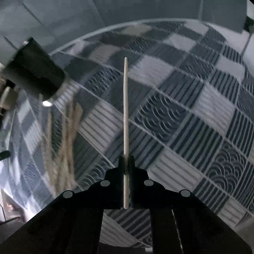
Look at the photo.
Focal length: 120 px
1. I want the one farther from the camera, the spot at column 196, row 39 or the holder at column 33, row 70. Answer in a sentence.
I'd go with the spot at column 196, row 39.
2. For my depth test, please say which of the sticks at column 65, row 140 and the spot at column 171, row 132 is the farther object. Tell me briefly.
the sticks at column 65, row 140
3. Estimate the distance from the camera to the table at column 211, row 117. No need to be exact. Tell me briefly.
174 millimetres, roughly.
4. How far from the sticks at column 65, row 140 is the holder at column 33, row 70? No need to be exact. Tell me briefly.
171 millimetres or so.
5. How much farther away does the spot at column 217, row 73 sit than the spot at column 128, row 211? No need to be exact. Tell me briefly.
By about 34 millimetres.
